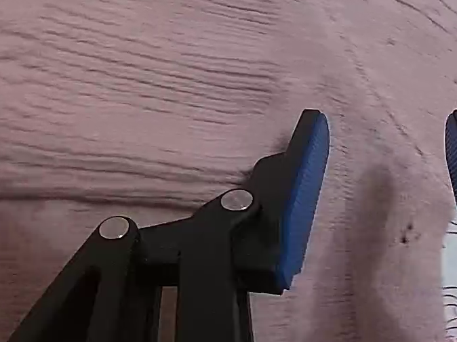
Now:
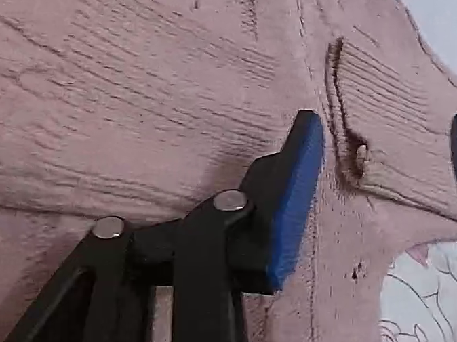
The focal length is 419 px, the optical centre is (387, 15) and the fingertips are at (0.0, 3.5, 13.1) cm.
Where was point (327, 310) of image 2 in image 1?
[371, 284]
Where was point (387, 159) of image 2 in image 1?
[438, 98]
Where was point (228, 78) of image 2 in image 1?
[225, 31]
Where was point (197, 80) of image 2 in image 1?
[187, 39]
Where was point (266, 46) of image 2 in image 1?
out of view
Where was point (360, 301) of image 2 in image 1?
[413, 269]
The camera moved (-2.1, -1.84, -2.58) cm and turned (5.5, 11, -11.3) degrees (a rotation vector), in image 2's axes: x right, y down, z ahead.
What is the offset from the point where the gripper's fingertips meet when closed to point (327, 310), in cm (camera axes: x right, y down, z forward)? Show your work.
In image 1: (371, 284)
Lens distortion: large, but it mostly cancels out here
Corrected for the turn = (371, 284) rotated by (-5.5, -11, 11.3) degrees = (222, 339)
Parallax in x = 222 - 327 = -105 px
Pixels from centre = 222 - 387 = -165 px
Depth = (focal length * move right - pixels from centre * move ahead) / parallax = (419 * (-2.1) - (-165) * (-2.58)) / (-105) = (-879.9 - 425.7) / (-105) = -1305.6 / (-105) = 12.4 cm
Right of the camera ≈ -2.2 cm
Down from the camera ≈ 10.8 cm
From the fingertips = (right, down, depth) - fingertips = (-2.2, 10.8, 12.4) - (0.0, 3.5, 13.1) = (-2.2, 7.3, -0.7) cm
Is that point where the fingertips would close? no
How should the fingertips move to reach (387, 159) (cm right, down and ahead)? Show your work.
In image 1: (438, 98)
Lens distortion: small
Corrected for the turn = (438, 98) rotated by (-5.5, -11, 11.3) degrees = (336, 141)
Parallax in x = 336 - 387 = -51 px
Pixels from centre = 336 - 387 = -51 px
Depth = (focal length * move right - pixels from centre * move ahead) / parallax = (419 * (-2.1) - (-51) * (-2.58)) / (-51) = (-879.9 - 131.58) / (-51) = -1011.48 / (-51) = 19.8 cm
Right of the camera ≈ 0.0 cm
Down from the camera ≈ 7.1 cm
From the fingertips = (right, down, depth) - fingertips = (0.0, 7.1, 19.8) - (0.0, 3.5, 13.1) = (0.0, 3.6, 6.7) cm
Is that point where the fingertips would close? no
